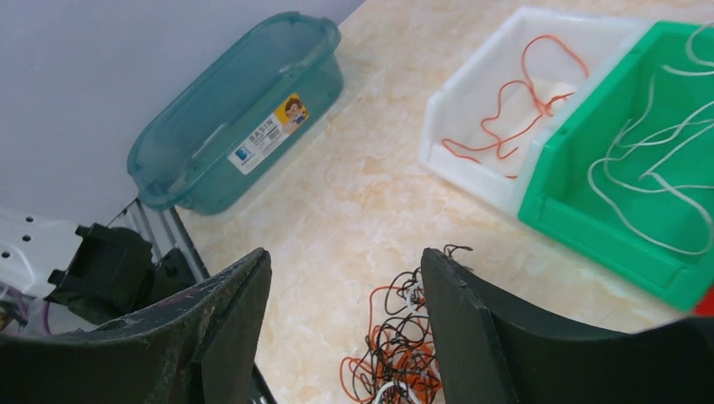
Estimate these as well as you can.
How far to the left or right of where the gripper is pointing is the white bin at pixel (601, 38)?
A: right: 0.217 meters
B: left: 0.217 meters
A: right: 0.217 meters
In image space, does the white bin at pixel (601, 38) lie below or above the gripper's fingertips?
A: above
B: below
A: above
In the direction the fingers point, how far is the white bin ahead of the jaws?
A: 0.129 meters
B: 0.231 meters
B: 0.231 meters
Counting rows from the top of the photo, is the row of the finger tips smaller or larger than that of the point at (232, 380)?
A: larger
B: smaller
B: smaller
